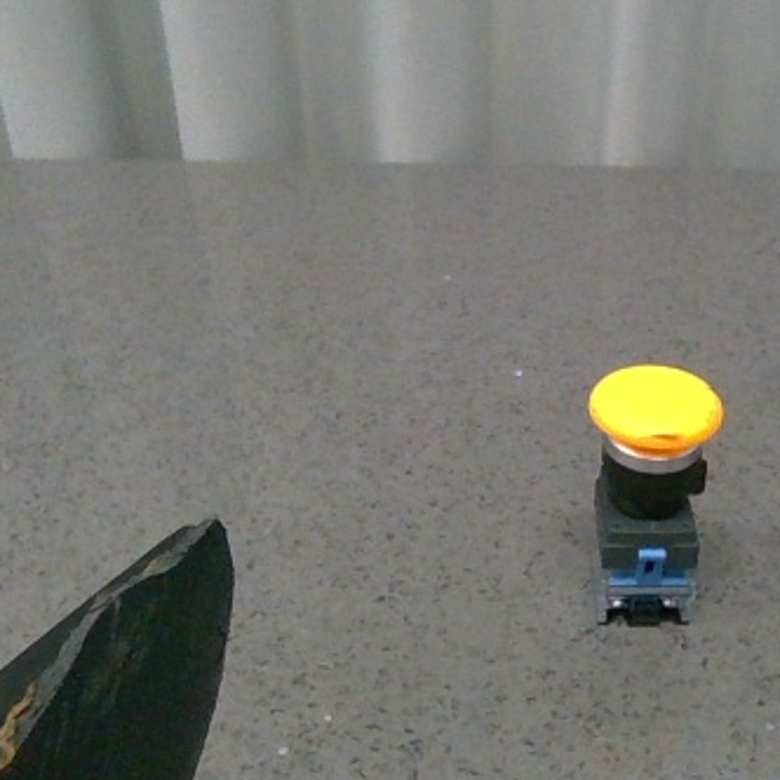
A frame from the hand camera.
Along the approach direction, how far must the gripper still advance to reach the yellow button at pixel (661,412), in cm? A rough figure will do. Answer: 15 centimetres.
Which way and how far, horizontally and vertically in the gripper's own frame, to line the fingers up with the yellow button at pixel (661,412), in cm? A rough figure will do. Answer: Right by 3 centimetres / down by 9 centimetres.
